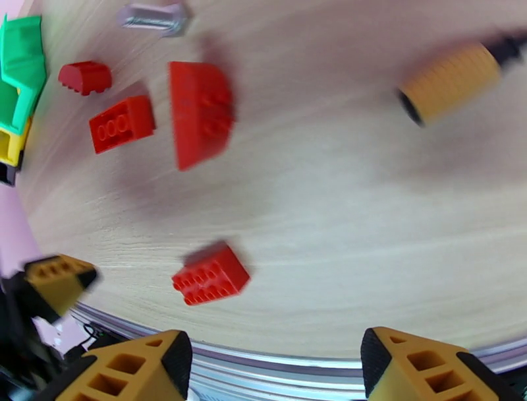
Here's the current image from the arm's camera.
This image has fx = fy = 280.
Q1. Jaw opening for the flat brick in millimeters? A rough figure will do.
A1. roughly 32 mm

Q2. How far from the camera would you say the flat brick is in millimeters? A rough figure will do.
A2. roughly 194 mm

